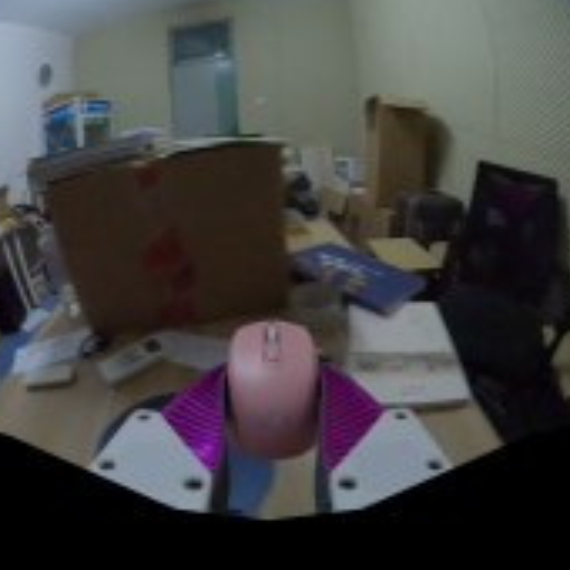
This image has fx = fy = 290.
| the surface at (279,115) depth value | 10.3 feet. |
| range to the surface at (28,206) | 6.0 feet. |
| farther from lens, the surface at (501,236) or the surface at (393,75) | The surface at (393,75). |
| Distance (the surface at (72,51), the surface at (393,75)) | 14.3 feet. |
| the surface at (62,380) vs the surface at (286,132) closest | The surface at (62,380). |
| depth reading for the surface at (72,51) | 7.4 feet. |
